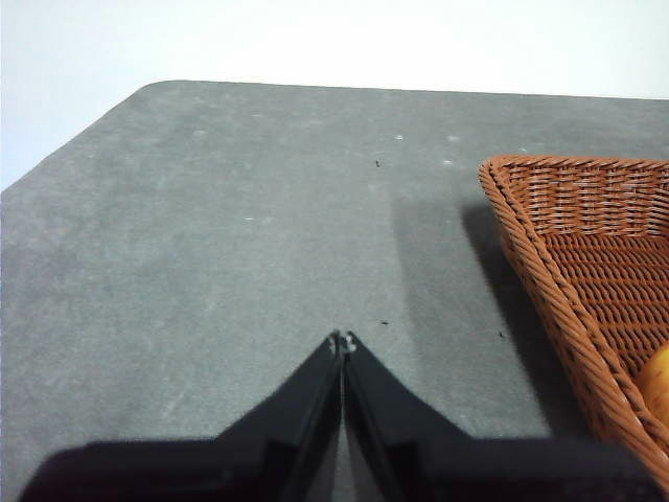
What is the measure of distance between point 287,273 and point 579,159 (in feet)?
0.800

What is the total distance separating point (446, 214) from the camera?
42.2 centimetres

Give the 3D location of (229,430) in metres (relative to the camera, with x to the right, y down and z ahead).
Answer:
(-0.020, 0.031, 0.083)

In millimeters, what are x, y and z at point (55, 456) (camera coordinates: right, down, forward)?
(-34, 24, 56)

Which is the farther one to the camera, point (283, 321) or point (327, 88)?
point (327, 88)

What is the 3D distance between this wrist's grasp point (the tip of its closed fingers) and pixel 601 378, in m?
0.128

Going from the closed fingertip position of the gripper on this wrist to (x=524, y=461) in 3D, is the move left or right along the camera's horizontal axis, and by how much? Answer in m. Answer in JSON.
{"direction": "right", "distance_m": 0.020}

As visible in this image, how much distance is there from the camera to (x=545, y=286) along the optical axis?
0.243 meters

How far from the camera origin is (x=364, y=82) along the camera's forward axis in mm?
721

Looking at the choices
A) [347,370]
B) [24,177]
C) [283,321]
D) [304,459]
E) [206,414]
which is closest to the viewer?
[304,459]

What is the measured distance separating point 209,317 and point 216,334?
0.017 m

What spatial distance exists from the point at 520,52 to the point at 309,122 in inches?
13.43

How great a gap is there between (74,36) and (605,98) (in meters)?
0.779

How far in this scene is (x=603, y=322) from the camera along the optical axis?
297 millimetres

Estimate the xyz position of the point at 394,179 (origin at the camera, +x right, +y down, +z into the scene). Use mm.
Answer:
(52, -73, 475)

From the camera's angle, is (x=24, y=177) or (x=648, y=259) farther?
(x=24, y=177)

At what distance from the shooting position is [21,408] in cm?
24.3

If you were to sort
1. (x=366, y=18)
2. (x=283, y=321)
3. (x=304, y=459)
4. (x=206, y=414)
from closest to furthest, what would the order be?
(x=304, y=459)
(x=206, y=414)
(x=283, y=321)
(x=366, y=18)

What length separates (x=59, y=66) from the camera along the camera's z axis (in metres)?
0.686

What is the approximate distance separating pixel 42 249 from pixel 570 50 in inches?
28.06

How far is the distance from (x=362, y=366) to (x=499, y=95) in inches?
27.57

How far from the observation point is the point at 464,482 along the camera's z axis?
0.169 ft

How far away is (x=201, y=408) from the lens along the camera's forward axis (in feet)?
0.812

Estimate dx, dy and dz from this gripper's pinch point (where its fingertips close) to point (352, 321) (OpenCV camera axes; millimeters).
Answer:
(7, 18, 173)

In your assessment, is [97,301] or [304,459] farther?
[97,301]

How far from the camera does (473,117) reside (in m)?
0.636

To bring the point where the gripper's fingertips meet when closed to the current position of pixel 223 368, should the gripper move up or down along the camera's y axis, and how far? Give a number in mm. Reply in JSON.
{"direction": "down", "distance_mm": 39}
